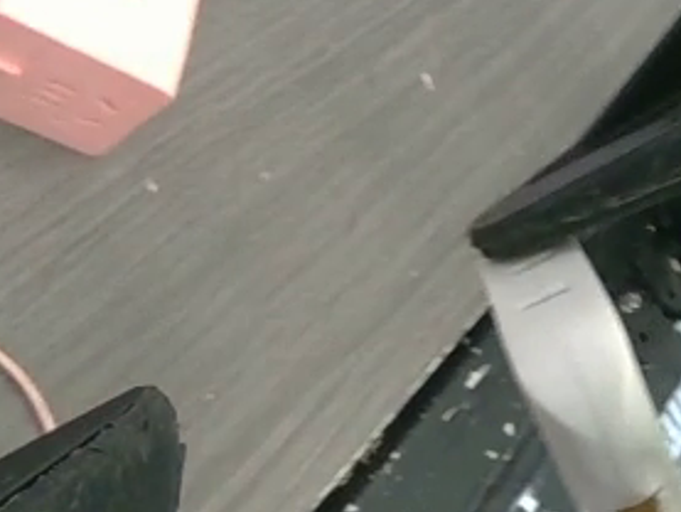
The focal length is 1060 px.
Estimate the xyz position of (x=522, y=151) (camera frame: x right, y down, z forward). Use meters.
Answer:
(0.093, -0.053, 0.532)

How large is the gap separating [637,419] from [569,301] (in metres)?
0.021

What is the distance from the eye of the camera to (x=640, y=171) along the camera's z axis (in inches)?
6.14

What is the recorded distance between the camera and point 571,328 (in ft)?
0.514

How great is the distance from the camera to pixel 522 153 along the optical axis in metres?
0.531

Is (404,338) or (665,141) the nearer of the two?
(665,141)

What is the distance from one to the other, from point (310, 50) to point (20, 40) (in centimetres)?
15.9

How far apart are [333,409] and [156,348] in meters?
0.076

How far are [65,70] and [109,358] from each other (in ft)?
0.315

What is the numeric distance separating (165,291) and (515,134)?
217mm

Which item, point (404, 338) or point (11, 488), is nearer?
point (11, 488)

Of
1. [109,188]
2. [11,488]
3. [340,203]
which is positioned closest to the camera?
[11,488]

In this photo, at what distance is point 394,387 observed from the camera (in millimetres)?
441

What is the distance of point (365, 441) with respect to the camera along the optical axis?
0.424m

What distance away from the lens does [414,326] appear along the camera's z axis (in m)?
0.457

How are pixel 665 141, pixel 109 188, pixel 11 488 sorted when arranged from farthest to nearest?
1. pixel 109 188
2. pixel 665 141
3. pixel 11 488

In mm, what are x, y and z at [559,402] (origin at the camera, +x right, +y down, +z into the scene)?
(33, 22, 158)

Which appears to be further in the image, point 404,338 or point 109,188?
point 404,338

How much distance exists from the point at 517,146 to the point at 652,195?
0.379 m

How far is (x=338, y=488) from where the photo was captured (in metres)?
0.421

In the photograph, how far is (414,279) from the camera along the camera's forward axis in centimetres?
46.4

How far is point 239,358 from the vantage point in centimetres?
40.2

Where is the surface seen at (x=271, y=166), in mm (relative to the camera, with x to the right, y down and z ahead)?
(-25, -35, 434)
